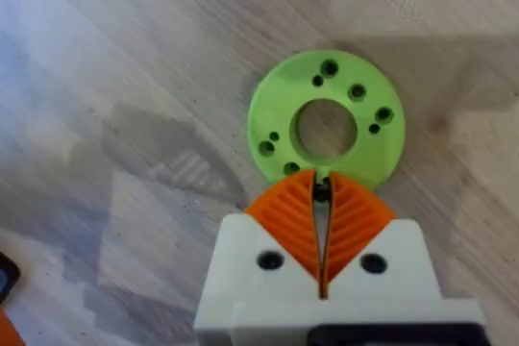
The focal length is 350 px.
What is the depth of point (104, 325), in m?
0.27
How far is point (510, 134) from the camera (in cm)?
20.2
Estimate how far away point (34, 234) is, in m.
0.26
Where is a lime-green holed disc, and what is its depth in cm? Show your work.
Location: (319, 75)
Opposite edges: (249, 113), (404, 122)
Size in pixels = √((404 − 249)² + (122 − 113)²) = 155 px
Physical size ≈ 8.8 cm
Distance from the camera = focal length × physical size ÷ size in pixels = 350 × 8.8 ÷ 155 = 19.9 cm
